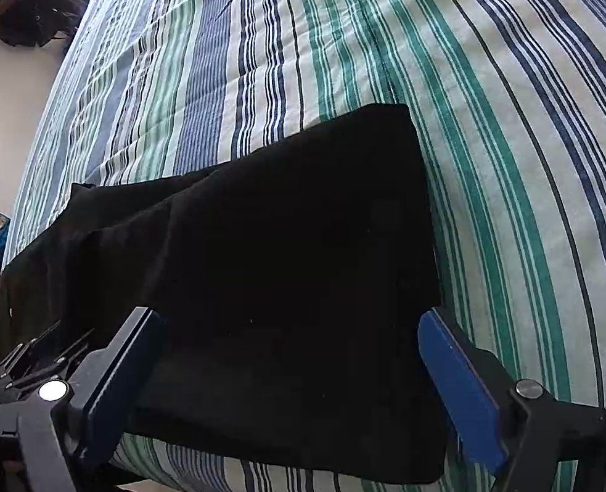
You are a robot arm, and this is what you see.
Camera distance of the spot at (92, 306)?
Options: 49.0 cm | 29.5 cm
29.5 cm
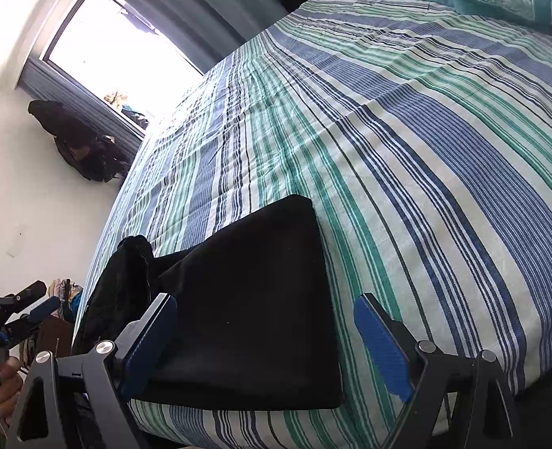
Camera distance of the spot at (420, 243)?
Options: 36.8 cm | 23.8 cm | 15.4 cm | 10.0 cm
15.4 cm
